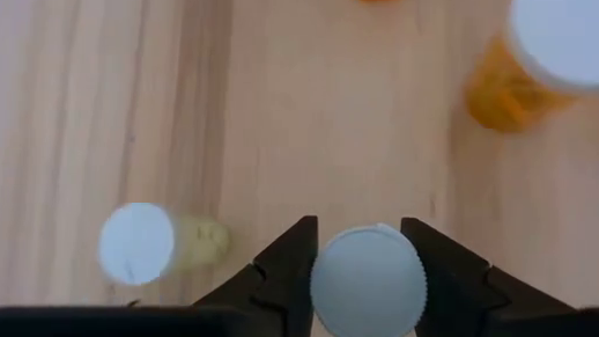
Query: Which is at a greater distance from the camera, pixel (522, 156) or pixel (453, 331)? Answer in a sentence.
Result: Given pixel (522, 156) and pixel (453, 331), the farther one from the lens is pixel (522, 156).
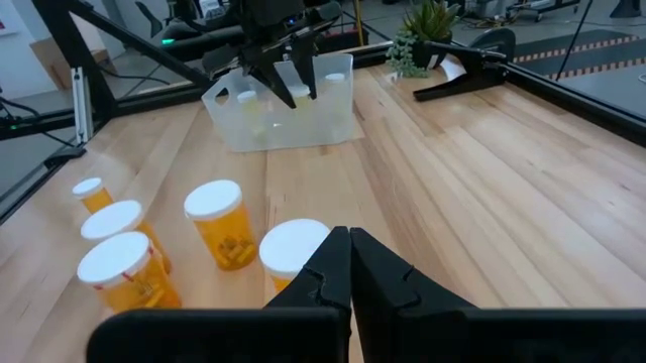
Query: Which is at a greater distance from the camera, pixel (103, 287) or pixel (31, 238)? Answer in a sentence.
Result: Given pixel (103, 287) and pixel (31, 238), the farther one from the lens is pixel (31, 238).
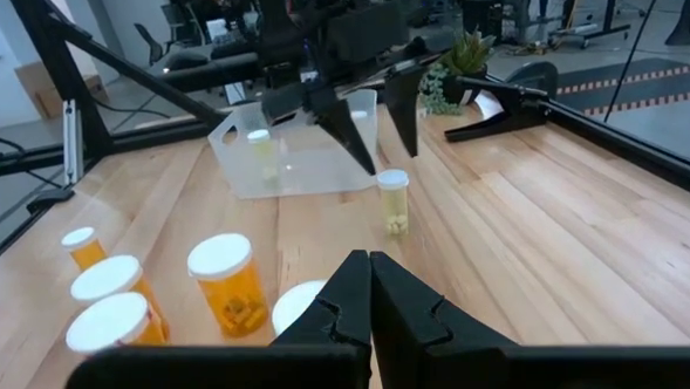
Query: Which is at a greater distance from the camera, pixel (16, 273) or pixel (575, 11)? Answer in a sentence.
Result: Given pixel (16, 273) and pixel (575, 11), the farther one from the lens is pixel (575, 11).
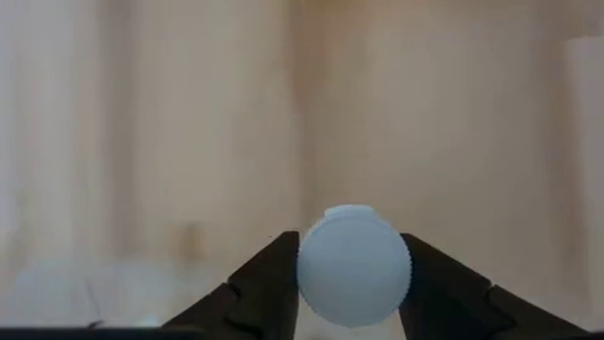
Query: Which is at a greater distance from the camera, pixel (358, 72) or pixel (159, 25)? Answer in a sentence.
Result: Given pixel (358, 72) and pixel (159, 25), the farther one from the lens is pixel (159, 25).
